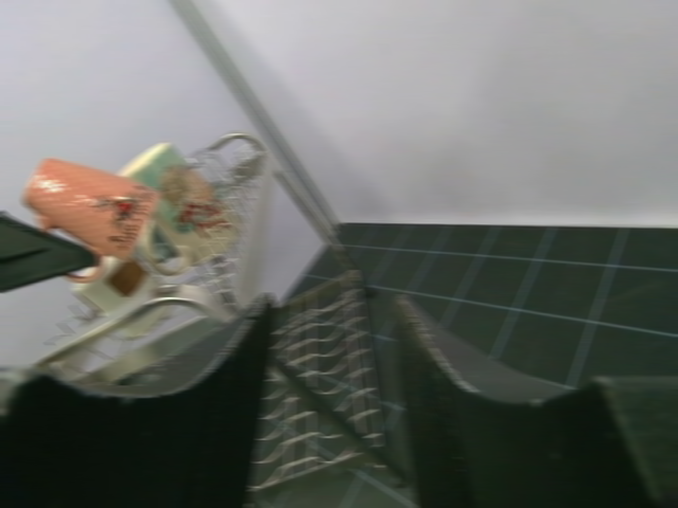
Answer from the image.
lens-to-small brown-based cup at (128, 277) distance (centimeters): 45
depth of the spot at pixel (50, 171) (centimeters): 32
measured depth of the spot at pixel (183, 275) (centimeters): 53
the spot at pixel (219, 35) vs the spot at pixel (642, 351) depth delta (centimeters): 36
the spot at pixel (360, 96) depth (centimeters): 79
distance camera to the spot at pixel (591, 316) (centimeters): 58
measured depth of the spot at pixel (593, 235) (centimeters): 68
